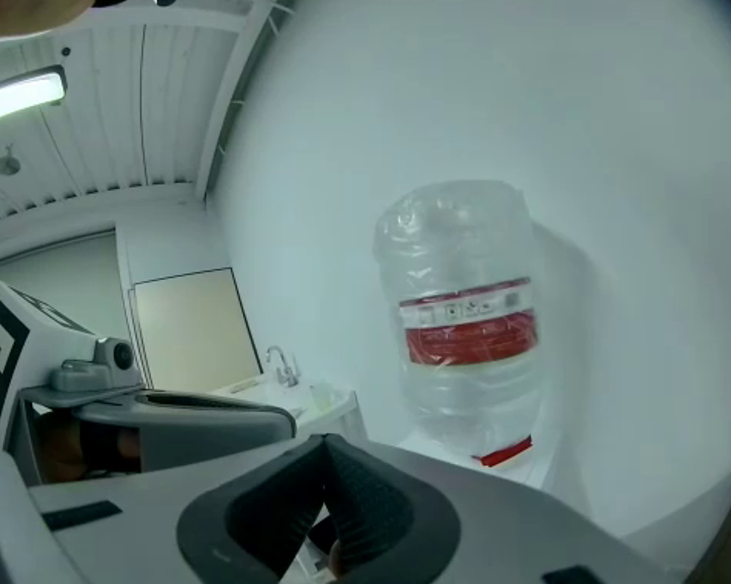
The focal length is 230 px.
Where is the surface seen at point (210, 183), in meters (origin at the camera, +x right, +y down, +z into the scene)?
(-1.563, -1.192, 2.014)

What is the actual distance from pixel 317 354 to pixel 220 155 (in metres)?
1.99

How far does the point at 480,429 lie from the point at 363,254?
0.59 metres

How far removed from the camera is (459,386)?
317mm

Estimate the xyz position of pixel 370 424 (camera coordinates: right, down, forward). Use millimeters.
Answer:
(33, 537, 858)

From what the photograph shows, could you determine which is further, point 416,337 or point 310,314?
point 310,314

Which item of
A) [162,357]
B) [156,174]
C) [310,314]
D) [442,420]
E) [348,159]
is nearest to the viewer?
[442,420]

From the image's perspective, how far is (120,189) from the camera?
1.49 m

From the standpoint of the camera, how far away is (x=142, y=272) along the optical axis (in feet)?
5.15

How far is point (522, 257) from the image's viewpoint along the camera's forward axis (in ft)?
1.01

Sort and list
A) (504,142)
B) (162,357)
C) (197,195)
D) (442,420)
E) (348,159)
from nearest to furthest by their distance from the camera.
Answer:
(442,420) → (504,142) → (348,159) → (162,357) → (197,195)

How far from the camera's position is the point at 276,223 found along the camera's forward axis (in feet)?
3.82

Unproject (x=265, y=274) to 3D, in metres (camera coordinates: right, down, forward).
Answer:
(-0.614, -0.120, 1.357)

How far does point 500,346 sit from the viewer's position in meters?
0.30

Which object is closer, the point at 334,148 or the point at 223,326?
the point at 334,148

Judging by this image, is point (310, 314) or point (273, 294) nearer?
point (310, 314)

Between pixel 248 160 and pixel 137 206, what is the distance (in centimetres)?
157.1

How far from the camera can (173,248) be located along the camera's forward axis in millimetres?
1803

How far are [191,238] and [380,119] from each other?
221.6cm

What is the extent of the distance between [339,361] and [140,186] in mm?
2662

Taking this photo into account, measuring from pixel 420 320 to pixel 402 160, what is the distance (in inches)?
18.58

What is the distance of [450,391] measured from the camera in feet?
1.07

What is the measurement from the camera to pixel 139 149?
1.27 metres
